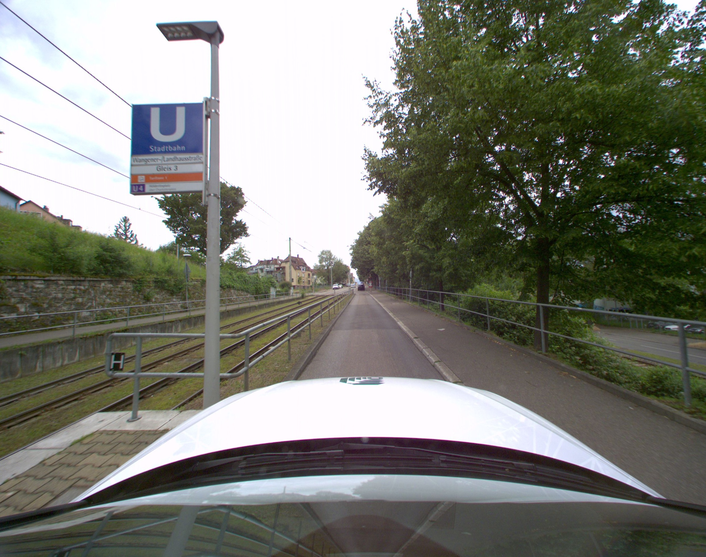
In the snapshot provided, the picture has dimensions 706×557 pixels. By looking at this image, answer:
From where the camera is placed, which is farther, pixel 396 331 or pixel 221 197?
pixel 396 331

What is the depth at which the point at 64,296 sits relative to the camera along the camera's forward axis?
11373 millimetres

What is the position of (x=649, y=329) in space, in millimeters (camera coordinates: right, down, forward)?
(39438, 6986, 35785)

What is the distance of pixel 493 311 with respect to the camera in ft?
47.8

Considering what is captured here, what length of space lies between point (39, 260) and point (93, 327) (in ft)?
11.4

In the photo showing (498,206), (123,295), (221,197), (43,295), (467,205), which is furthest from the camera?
(123,295)

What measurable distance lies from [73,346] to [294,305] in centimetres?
2123

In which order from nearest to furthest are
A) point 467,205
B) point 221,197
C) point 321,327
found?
point 221,197 < point 467,205 < point 321,327

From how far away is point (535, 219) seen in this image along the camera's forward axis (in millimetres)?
5448

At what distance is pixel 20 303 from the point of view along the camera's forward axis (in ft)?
32.4

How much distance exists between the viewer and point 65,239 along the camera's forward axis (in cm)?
1152

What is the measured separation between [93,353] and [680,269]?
16.2 m

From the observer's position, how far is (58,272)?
11409 millimetres

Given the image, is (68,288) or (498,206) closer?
(498,206)

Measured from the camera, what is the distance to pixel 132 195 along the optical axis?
259cm

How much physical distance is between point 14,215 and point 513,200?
2218 centimetres

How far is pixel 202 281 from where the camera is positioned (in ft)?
70.1

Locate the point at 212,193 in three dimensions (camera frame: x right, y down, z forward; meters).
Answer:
(-1.43, -0.81, 2.59)

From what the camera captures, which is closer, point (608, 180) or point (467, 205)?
point (608, 180)

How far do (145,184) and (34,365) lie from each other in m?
9.78

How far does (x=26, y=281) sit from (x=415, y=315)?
50.1 feet

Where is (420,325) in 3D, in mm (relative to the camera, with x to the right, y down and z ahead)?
(2011, 1546, 8497)

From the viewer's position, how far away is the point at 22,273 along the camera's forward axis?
10200 mm
